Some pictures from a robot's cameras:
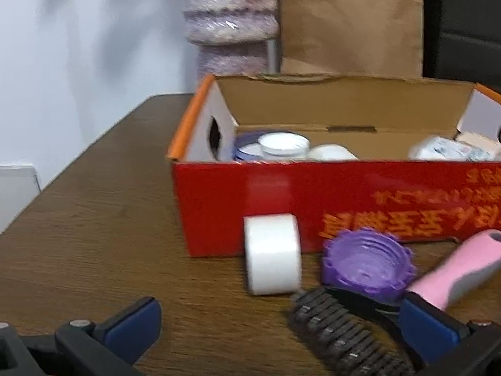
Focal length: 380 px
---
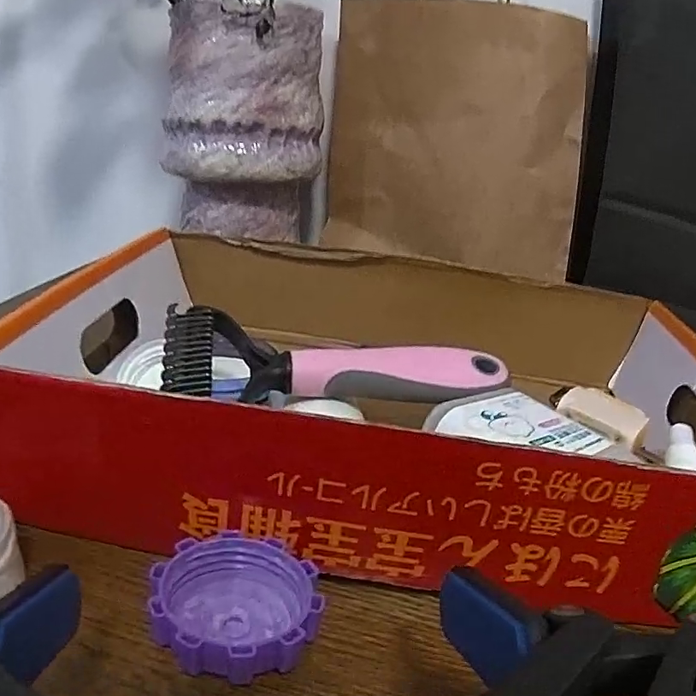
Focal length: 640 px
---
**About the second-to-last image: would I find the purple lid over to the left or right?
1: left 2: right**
2

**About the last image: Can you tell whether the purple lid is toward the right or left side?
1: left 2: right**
1

